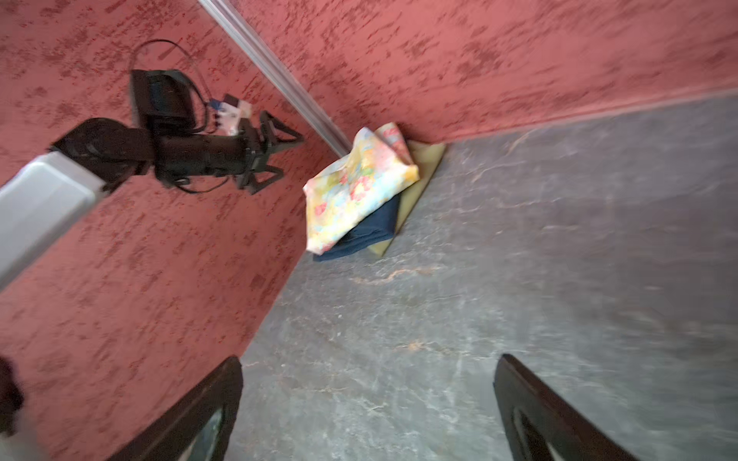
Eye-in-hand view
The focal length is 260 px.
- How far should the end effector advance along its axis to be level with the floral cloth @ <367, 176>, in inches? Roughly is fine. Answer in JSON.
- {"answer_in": 14}
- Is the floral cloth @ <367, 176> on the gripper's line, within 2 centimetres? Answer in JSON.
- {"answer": false}
